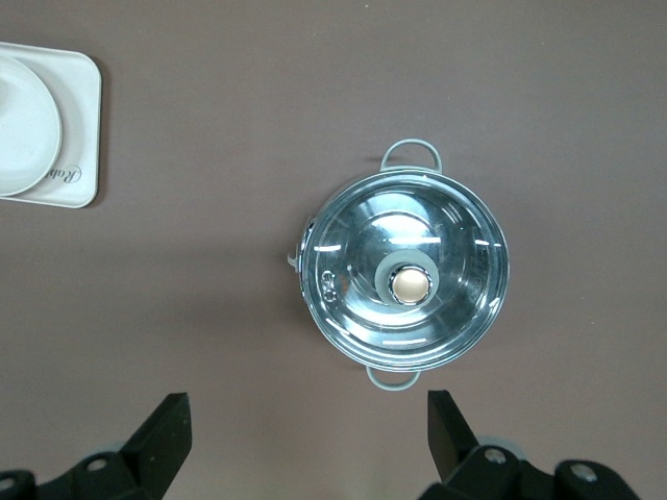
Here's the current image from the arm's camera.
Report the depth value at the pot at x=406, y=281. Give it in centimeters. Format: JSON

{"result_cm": 42.3}

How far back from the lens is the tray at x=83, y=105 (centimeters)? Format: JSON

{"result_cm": 58.2}

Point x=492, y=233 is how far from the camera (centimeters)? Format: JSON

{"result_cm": 48.3}

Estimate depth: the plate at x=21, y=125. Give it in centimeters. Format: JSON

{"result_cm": 58.7}

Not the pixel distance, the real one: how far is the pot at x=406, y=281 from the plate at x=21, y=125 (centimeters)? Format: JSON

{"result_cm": 60.1}

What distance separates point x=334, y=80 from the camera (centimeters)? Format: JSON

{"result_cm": 56.9}

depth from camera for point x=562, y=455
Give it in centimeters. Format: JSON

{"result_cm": 64.2}

